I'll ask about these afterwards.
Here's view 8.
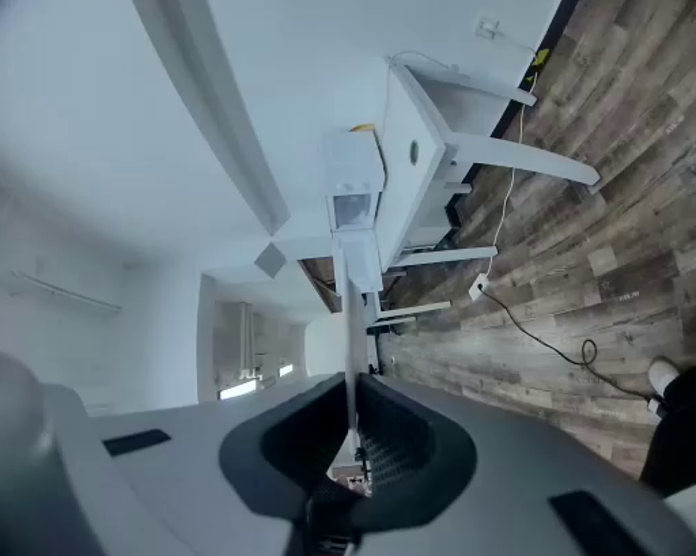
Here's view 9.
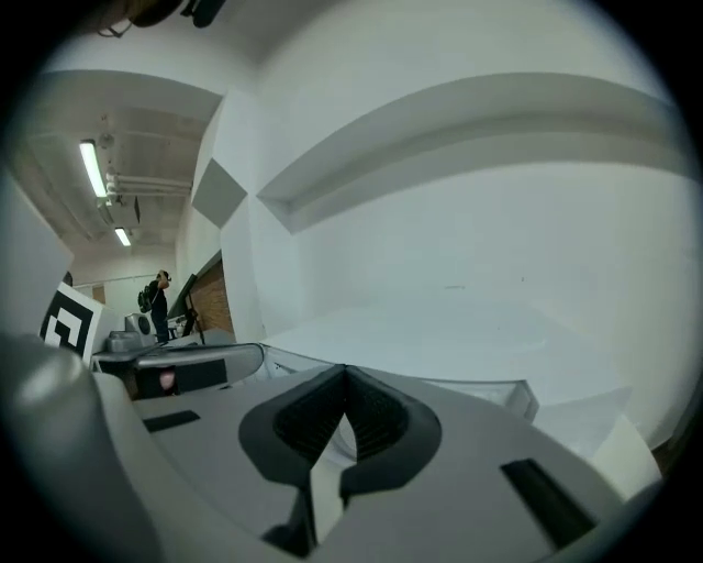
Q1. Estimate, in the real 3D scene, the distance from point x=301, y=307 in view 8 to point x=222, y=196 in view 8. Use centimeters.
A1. It comes to 352 centimeters.

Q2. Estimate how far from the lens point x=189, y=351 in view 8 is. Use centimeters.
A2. Approximately 134 centimeters.

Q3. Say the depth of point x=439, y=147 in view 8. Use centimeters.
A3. Point x=439, y=147 in view 8 sits about 36 centimeters away.

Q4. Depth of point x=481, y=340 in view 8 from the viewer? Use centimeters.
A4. That's 134 centimeters.

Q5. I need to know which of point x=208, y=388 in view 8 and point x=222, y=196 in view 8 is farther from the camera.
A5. point x=208, y=388 in view 8

